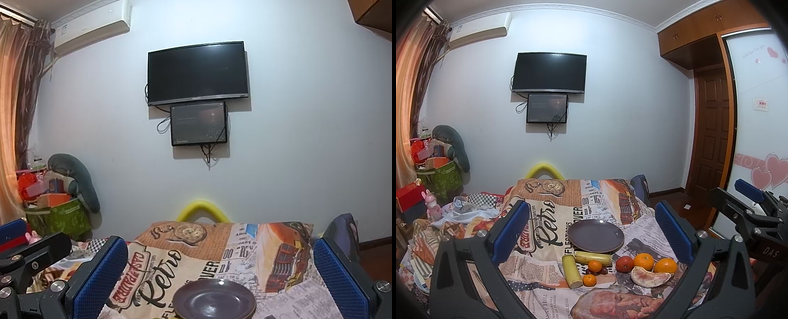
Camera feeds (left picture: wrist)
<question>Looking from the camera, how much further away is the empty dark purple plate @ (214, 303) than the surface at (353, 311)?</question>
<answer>387 mm.</answer>
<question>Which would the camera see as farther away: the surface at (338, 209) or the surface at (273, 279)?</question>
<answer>The surface at (338, 209).</answer>
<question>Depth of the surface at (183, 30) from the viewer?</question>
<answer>1566 mm.</answer>
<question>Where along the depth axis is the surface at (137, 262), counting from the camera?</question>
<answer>650 mm.</answer>
